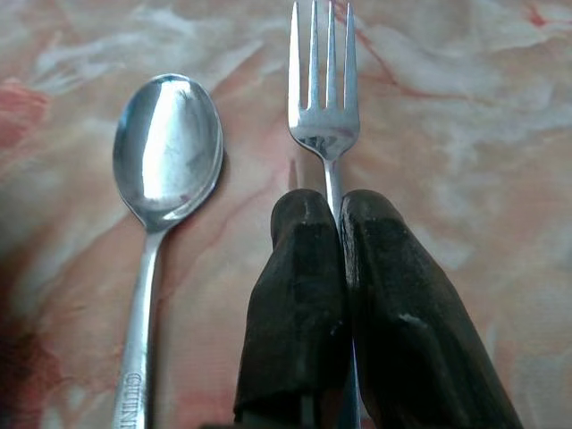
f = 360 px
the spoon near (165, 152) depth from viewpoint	12.5 centimeters
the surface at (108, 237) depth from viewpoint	12.8 centimeters
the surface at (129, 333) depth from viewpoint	10.8 centimeters
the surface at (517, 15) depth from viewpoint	19.0 centimeters
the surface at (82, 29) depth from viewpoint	19.0 centimeters
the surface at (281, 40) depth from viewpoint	18.1 centimeters
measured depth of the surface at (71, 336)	11.2 centimeters
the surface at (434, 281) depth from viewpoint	6.2 centimeters
